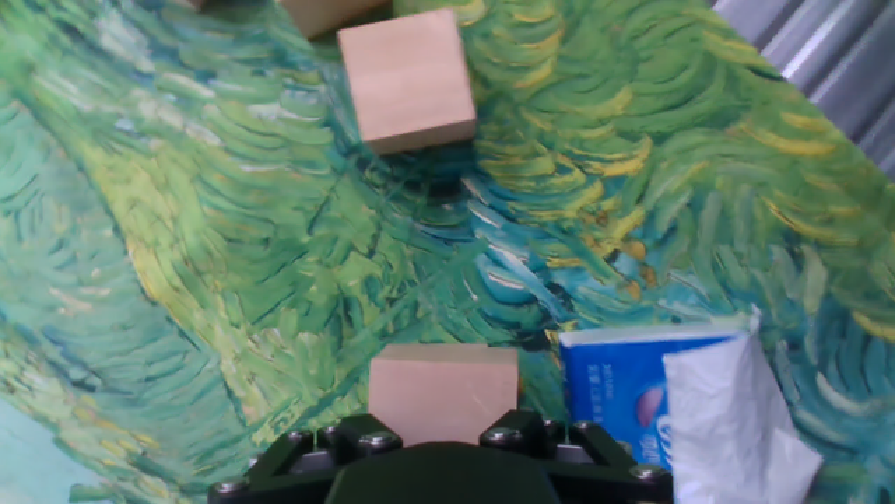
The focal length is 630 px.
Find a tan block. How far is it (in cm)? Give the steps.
Location: (406, 58)
Edge pixels: (353, 95), (467, 71)
Size in pixels = √((467 - 353)² + (95 - 71)²) = 116 px
True size ≈ 6.0 cm
Depth = focal length · true size / size in pixels = 630 · 6.0 / 116 = 32.6 cm
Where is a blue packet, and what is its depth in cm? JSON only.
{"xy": [613, 370], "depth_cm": 33.3}
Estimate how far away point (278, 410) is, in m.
0.377
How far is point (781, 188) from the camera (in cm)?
37.9
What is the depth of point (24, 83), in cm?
38.2
